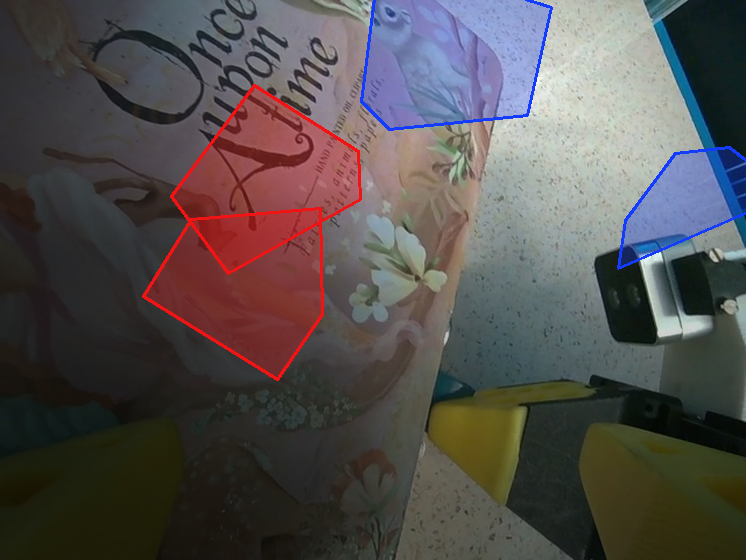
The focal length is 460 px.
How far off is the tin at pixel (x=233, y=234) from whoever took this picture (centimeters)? 11.6 cm.
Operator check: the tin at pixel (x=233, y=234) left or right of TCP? Left.
